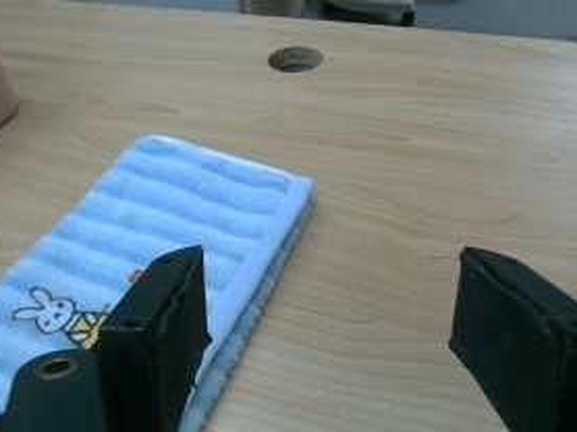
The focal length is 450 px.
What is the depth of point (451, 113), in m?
0.331
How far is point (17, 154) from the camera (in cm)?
32.7
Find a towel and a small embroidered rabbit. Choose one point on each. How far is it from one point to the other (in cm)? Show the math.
Towel: pixel (181, 196), depth ≈ 25.8 cm
Small embroidered rabbit: pixel (55, 316), depth ≈ 20.9 cm
Gap across the image ≈ 7.8 cm
Depth gap = 25.8 − 20.9 = 4.9 cm
Total distance = √(gap across the image² + depth gap²) = √(7.8² + 4.9²) = 9.2 cm
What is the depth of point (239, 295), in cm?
21.1
